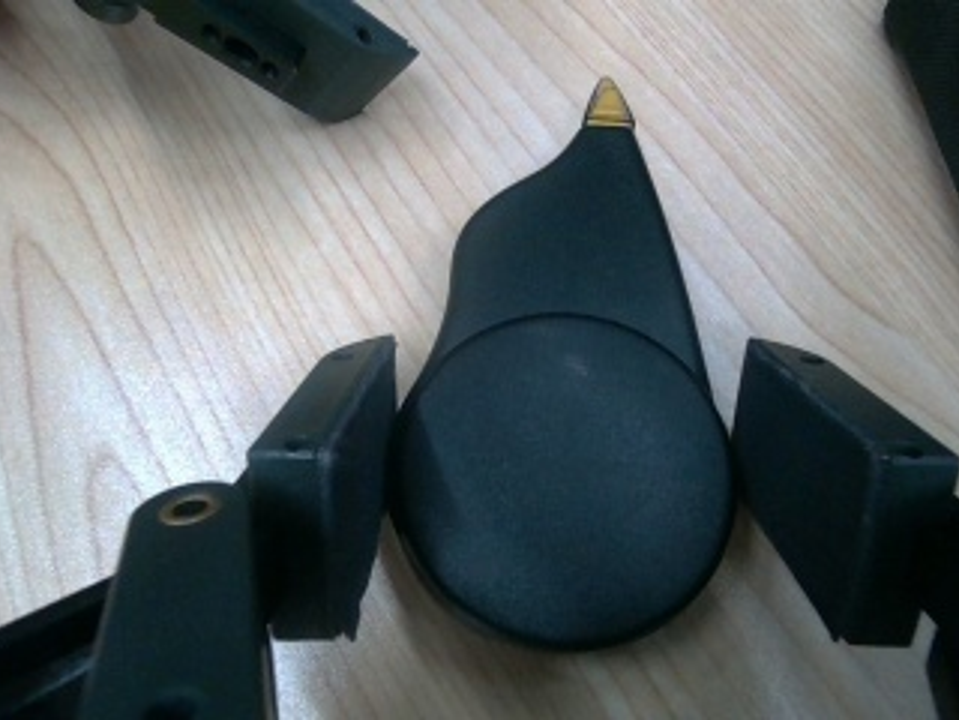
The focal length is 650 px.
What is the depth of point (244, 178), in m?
0.130
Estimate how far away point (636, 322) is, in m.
0.087
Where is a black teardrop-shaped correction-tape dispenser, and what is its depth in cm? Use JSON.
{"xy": [561, 487], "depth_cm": 7.7}
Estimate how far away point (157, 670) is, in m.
0.047
